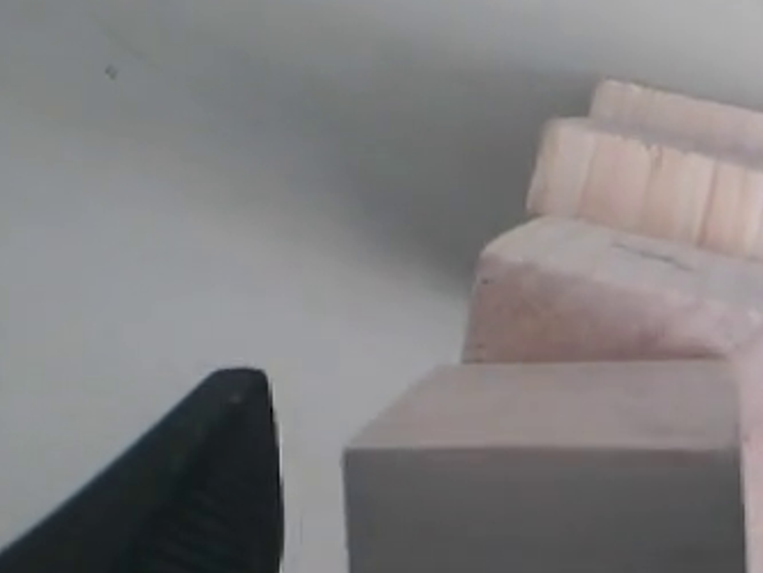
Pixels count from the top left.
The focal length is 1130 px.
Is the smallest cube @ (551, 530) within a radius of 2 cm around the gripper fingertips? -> Yes.
